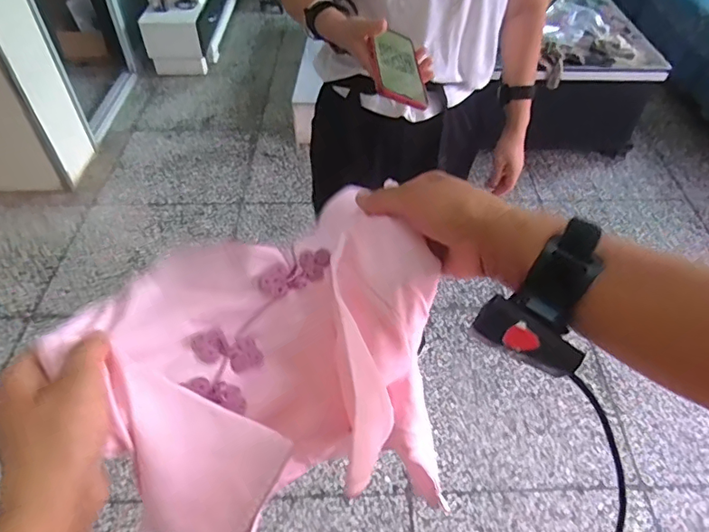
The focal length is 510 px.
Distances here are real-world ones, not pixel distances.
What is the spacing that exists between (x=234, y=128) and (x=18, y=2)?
90.2 cm

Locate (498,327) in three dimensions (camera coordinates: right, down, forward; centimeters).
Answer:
(9.7, 4.1, 34.0)

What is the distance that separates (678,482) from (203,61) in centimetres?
260.3

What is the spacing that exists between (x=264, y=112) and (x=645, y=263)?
2.317m

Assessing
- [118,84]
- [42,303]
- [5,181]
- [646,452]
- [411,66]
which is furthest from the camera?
[118,84]

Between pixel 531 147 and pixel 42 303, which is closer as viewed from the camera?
pixel 42 303

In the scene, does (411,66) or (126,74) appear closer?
(411,66)

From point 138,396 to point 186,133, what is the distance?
222.8cm

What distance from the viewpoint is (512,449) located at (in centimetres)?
135.9

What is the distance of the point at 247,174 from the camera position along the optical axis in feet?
6.983

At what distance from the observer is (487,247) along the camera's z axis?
0.346 m

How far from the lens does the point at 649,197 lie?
81.90 inches

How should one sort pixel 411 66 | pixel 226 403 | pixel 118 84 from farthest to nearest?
pixel 118 84, pixel 411 66, pixel 226 403

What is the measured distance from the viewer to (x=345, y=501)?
1.275 m

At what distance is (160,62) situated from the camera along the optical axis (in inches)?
101.43

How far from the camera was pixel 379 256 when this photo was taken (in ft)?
1.244

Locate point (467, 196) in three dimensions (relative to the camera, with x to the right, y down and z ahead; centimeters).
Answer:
(7.7, -4.8, 35.0)

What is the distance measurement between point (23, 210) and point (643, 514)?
2.266m

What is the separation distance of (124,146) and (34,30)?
0.565m

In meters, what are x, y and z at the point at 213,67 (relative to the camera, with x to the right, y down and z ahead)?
(-0.742, -1.047, 2.683)

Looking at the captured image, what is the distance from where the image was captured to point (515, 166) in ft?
3.282

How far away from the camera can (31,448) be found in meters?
0.264

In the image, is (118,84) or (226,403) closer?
(226,403)
